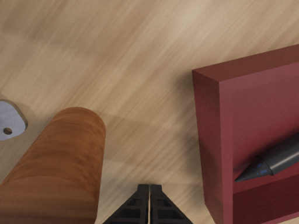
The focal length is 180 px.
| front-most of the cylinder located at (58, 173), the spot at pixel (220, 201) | cylinder located at (58, 173) |
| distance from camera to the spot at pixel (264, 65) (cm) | 7.7 |
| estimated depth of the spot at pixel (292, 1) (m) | 0.090 |
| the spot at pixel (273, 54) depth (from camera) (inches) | 3.5 |
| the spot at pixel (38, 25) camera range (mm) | 76 |
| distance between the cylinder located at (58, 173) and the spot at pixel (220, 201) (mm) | 91 |
